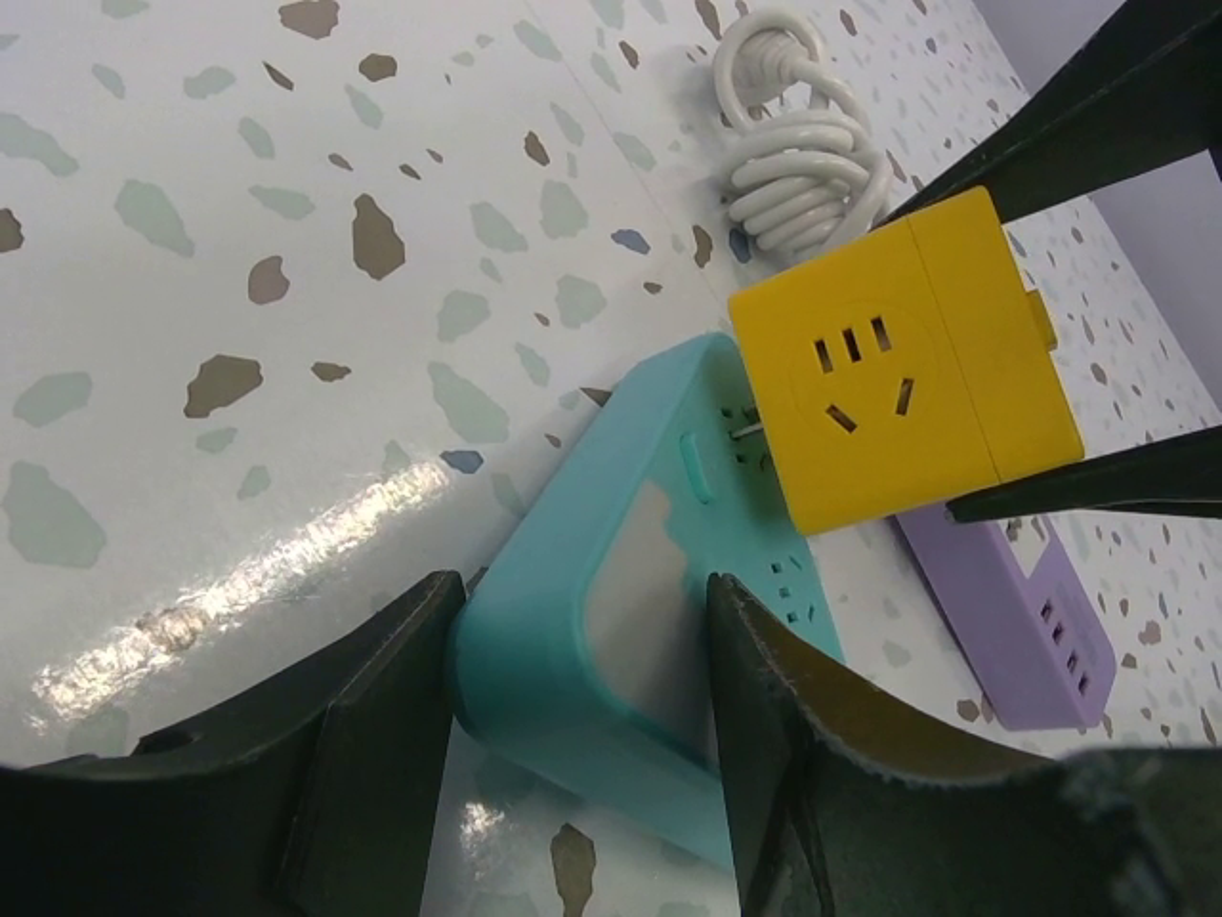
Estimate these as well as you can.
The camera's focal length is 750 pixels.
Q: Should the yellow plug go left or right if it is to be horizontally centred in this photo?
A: left
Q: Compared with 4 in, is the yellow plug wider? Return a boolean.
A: false
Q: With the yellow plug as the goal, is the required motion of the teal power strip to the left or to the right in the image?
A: right
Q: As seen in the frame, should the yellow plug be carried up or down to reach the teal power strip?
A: down
